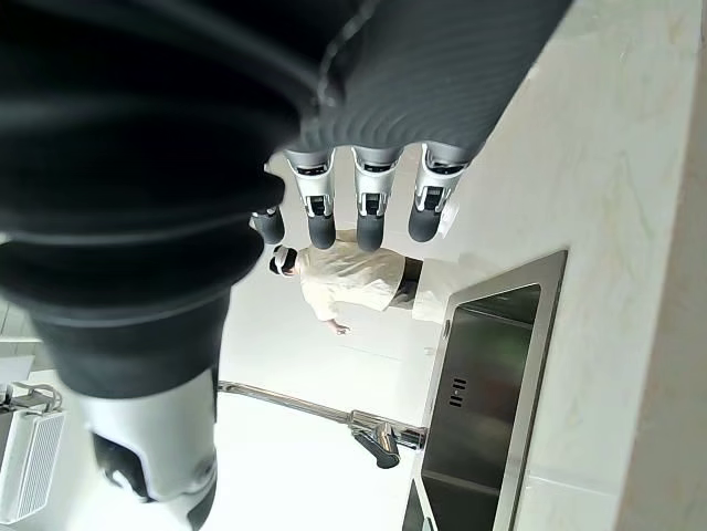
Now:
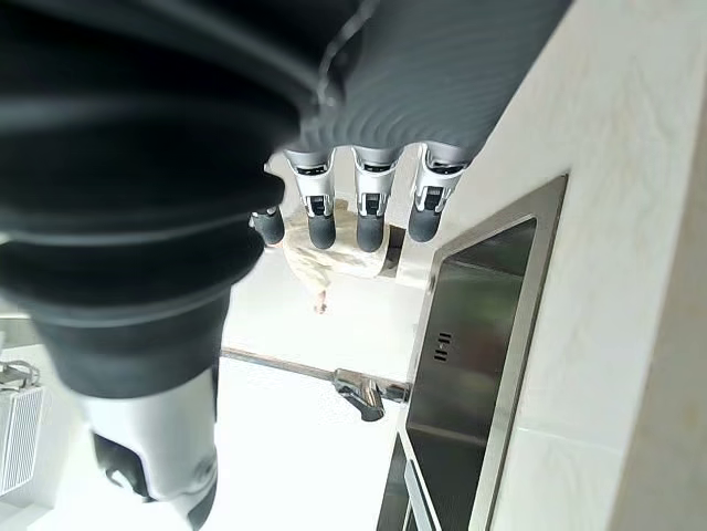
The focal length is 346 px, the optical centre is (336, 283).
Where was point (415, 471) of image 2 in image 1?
[431, 525]
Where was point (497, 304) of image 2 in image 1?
[511, 349]
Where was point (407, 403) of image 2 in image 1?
[422, 449]
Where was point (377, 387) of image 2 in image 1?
[392, 431]
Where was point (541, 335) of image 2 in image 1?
[546, 398]
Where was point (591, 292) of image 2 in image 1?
[588, 364]
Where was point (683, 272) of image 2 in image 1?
[661, 361]
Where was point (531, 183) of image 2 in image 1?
[537, 248]
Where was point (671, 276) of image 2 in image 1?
[651, 363]
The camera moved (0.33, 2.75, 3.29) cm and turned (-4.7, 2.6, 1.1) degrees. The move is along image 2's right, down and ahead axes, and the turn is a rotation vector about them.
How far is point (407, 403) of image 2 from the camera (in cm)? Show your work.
Same point in image 1: (422, 449)
Lens distortion: small
Without the rotation = (422, 449) rotated by (4.7, -2.6, -1.1) degrees = (406, 412)
Parallax in y = 412 - 403 = 9 px, too small to triangulate
Depth ≈ 59.6 cm
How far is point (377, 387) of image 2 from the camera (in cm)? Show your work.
Same point in image 1: (392, 431)
Lens distortion: small
Without the rotation = (392, 431) rotated by (4.7, -2.6, -1.1) degrees = (377, 397)
Parallax in y = 397 - 387 = 10 px
Pixels from centre = 397 - 283 = 114 px
Depth = (focal length · move down - pixels from centre · move ahead) / parallax = (346 · 2.75 - 114 · 3.29) / 10 = (951.5 - 375.06) / 10 = 576.44 / 10 = 57.6 cm
